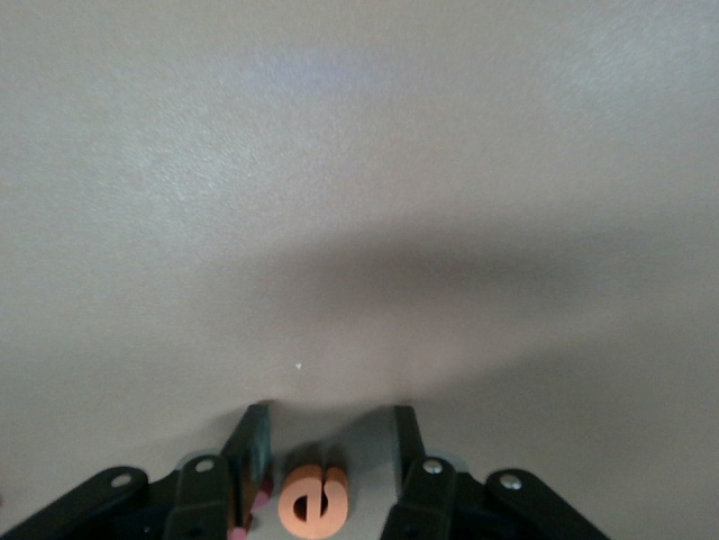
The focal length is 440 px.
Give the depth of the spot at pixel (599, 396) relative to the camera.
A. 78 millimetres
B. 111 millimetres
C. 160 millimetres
C. 160 millimetres
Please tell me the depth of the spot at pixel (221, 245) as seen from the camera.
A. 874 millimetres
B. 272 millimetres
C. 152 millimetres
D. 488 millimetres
C. 152 millimetres
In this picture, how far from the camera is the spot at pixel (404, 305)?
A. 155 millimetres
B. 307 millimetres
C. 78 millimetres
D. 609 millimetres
A. 155 millimetres
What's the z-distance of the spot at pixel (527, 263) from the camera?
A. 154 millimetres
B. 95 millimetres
A. 154 millimetres
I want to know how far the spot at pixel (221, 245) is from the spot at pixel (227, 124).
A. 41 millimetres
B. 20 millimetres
A. 41 millimetres
